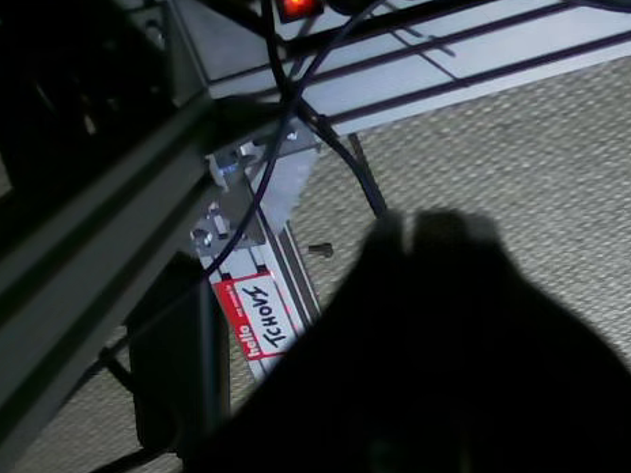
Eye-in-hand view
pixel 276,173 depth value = 548mm.
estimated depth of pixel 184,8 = 526mm.
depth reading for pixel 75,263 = 352mm.
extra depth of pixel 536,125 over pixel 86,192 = 181mm.
